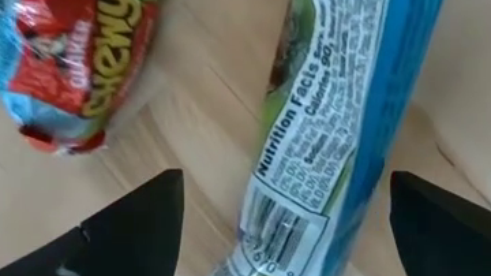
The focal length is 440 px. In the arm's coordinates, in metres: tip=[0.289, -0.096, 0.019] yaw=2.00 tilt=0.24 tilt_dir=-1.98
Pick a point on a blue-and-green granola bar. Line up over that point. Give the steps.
Blue-and-green granola bar: at (332, 122)
Spot straight below the gripper: (287, 189)
Offset right in the picture ~ 0.010 m
Offset up in the picture ~ 0.020 m
Picture right, in the arm's axes = (cos(yaw), sin(yaw)) = (cos(2.00), sin(2.00)) = (-0.416, 0.909)
Picture up, in the arm's axes = (-sin(yaw), cos(yaw)) = (-0.909, -0.416)
Move = offset right * picture right + offset up * picture up = 0.010 * (-0.416, 0.909) + 0.020 * (-0.909, -0.416) = (-0.022, 0.001) m
Target = tip + move = (0.289, -0.096) + (-0.022, 0.001) = (0.267, -0.095) m
Length of the move = sqrt((-0.022)**2 + 0.001**2) = 0.022 m
Lined up before moving (within 0.02 m)? 0.022 >= 0.02, so no
